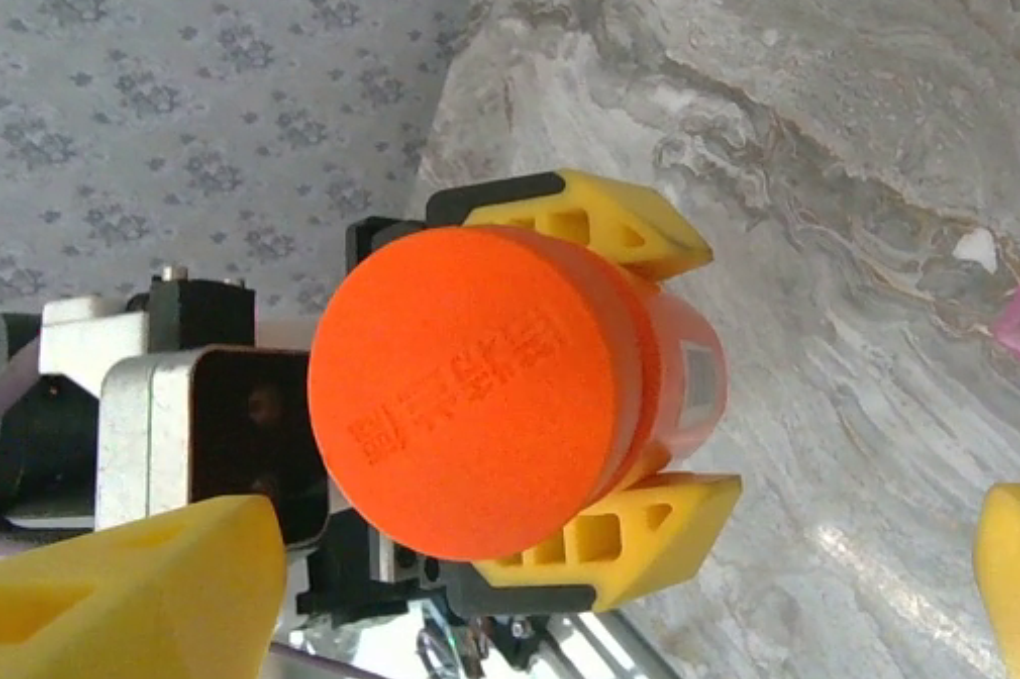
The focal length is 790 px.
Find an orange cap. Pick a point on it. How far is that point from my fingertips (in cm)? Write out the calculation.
Where the fingertips would meet: at (629, 528), depth ≈ 9.3 cm
Orange cap: at (477, 364), depth ≈ 11.5 cm
Forward = object depth − fingertip depth = 11.5 − 9.3 = 2.2 cm
Right of the fingertips ≈ -2.2 cm
Down from the fingertips ≈ -1.6 cm
Distance = √(forward² + right² + down²) = √(2.2² + (-2.2)² + (-1.6)²) = 3.5 cm
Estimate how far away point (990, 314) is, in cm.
35.9
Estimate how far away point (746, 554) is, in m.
0.44
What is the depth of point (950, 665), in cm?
35.0
